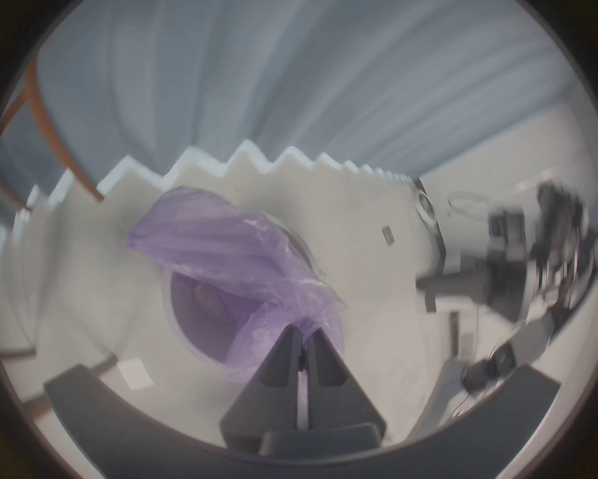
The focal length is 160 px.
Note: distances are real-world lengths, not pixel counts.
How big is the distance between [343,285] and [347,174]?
23.59 inches

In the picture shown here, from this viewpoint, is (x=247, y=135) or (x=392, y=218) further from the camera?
(x=392, y=218)

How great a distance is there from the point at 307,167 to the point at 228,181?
359 millimetres

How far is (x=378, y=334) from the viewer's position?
0.650m

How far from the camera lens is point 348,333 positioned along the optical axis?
0.552m

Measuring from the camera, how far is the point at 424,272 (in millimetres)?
1146

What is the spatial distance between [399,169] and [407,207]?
0.366 meters

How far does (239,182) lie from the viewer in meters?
0.492

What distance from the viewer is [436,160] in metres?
1.080

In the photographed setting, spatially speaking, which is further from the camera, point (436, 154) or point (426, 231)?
point (426, 231)

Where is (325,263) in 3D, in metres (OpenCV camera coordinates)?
(0.097, 0.086, 0.582)

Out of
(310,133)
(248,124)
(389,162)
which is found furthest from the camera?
(389,162)

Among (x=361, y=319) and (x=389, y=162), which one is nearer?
(x=361, y=319)

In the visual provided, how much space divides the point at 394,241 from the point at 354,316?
596mm

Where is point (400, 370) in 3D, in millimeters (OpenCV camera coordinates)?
(593, 767, 683)

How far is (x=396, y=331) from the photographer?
2.424 feet

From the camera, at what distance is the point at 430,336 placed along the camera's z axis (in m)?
1.005

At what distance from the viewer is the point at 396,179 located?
131.7 centimetres

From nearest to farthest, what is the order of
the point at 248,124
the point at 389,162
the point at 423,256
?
the point at 248,124, the point at 389,162, the point at 423,256

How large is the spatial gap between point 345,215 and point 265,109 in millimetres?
530

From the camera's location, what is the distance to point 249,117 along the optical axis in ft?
1.295

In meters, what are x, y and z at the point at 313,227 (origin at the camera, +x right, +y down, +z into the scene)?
(0.052, -0.047, 0.600)

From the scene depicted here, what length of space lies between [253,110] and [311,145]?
10.81 inches
